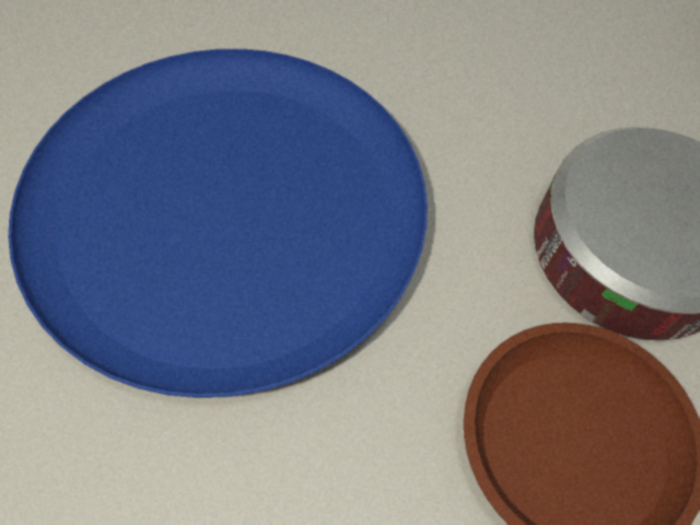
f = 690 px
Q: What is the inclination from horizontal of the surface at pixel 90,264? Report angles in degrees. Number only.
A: 0
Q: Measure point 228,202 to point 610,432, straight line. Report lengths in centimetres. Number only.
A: 17.7
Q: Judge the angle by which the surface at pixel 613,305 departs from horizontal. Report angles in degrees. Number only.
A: 90
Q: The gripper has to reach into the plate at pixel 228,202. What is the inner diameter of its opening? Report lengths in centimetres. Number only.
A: 16.6
